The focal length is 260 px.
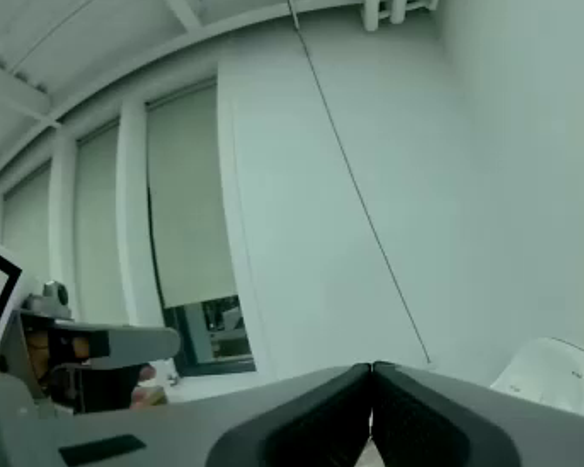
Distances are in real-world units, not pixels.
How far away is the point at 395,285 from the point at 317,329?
19.93 inches

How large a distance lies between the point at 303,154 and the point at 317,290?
804 millimetres

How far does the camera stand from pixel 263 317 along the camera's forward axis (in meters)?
1.507

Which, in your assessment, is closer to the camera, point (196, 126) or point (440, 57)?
point (440, 57)

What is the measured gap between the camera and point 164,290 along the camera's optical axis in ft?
6.483

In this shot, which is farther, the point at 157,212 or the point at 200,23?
the point at 157,212

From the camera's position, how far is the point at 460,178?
1242 mm

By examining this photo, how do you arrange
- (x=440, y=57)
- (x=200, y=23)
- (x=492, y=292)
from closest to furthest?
(x=492, y=292) < (x=440, y=57) < (x=200, y=23)

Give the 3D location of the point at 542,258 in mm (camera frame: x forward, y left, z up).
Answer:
(837, -1167, -130)

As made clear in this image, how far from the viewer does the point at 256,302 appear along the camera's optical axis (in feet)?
5.005

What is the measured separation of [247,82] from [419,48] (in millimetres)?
1231

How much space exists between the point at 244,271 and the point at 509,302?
157.9 cm

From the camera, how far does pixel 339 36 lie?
156.3 centimetres

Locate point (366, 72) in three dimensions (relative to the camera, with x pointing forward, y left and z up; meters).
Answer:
(1.476, -0.437, 1.071)

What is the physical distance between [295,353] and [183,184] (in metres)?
1.446

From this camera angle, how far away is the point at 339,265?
4.603 feet

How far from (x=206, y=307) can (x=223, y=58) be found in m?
1.884

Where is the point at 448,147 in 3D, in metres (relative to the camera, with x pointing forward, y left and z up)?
(1.279, -0.904, 0.526)

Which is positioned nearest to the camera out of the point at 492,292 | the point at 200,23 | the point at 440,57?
the point at 492,292

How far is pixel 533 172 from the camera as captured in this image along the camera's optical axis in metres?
0.807

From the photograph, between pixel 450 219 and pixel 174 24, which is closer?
pixel 450 219

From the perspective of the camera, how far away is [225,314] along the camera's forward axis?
1.979m

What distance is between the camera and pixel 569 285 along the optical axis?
65.9cm
